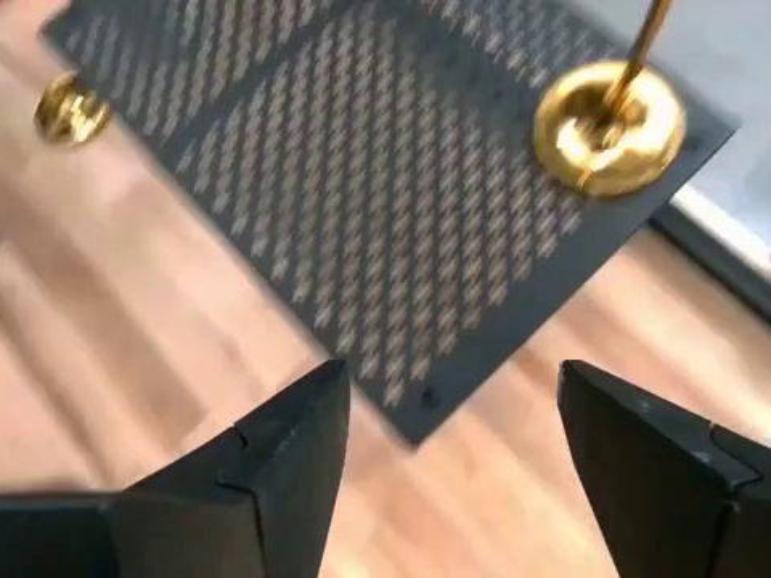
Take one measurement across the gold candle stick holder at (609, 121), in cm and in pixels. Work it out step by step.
True size ≈ 5.8 cm
Edges: (591, 64), (671, 161)
Apparent size = √((671 - 591)² + (161 - 64)²) = 126 px
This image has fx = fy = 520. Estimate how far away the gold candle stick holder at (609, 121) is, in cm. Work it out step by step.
Depth = focal length · true size / apparent size = 520 · 5.8 / 126 = 23.9 cm
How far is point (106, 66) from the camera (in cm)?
29.3
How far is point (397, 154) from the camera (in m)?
0.259
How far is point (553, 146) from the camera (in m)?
0.244
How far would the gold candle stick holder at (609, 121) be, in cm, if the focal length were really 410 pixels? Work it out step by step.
Depth = focal length · true size / apparent size = 410 · 5.8 / 126 = 18.9 cm
